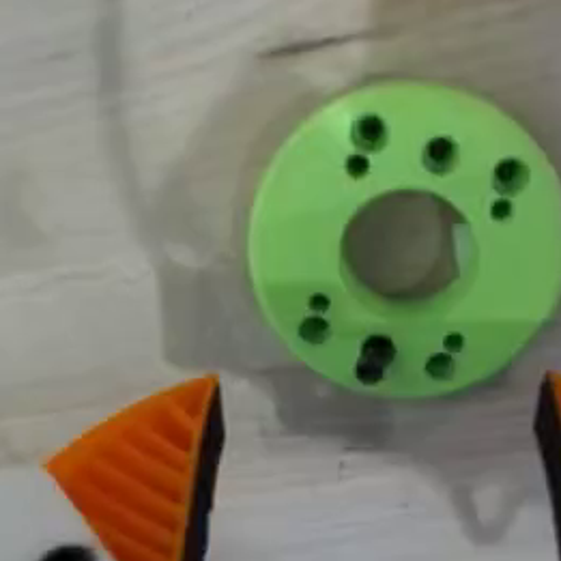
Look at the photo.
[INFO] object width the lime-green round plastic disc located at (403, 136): 8.7 centimeters
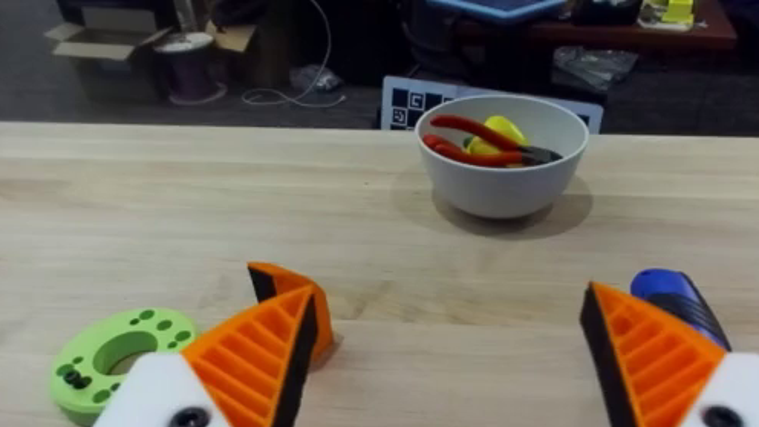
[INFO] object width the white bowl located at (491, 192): 12.7 centimeters
